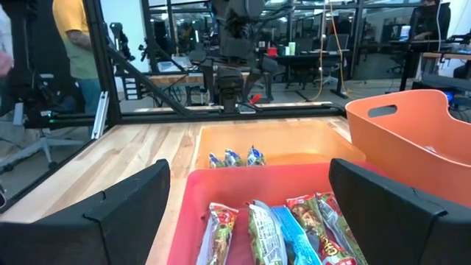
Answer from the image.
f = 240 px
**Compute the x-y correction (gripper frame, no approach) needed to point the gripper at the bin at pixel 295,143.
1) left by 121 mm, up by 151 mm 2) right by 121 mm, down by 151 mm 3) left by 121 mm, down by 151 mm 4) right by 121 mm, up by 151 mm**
2) right by 121 mm, down by 151 mm

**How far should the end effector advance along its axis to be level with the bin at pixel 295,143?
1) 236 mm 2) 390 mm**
2) 390 mm

